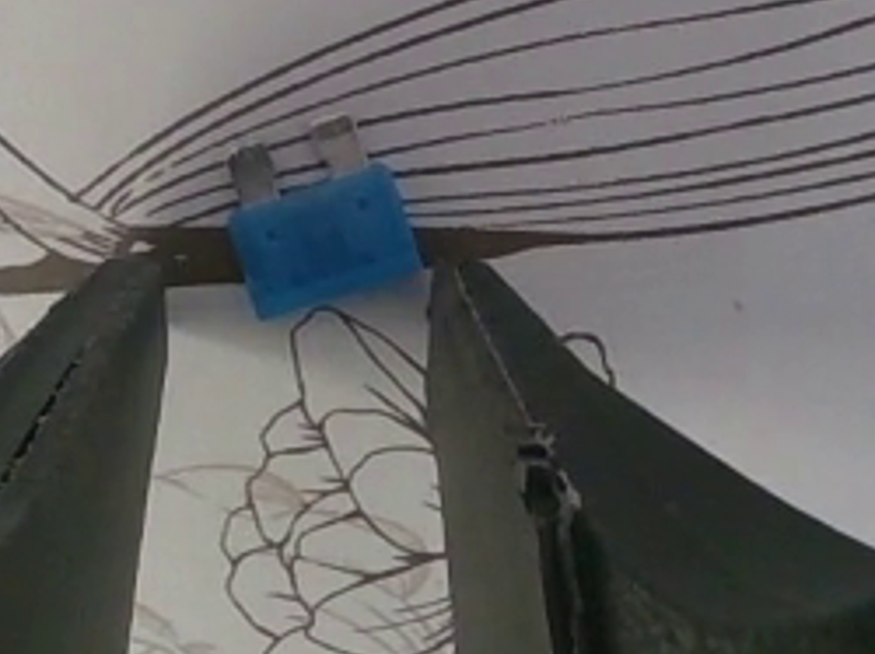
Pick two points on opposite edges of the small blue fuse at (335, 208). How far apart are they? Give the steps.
True size: about 1.8 cm
Opposite edges: (235, 240), (396, 190)
Apparent size = sqrt((396 - 235)^2 + (240 - 190)^2) = 169 px
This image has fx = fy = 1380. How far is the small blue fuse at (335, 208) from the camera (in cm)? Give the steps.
Distance = focal length * true size / apparent size = 1380 * 1.8 / 169 = 14.7 cm
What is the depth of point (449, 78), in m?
0.150
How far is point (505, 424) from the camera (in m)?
0.097
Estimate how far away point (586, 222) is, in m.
0.152
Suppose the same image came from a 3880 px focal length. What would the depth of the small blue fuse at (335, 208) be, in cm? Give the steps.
Distance = focal length * true size / apparent size = 3880 * 1.8 / 169 = 41.3 cm
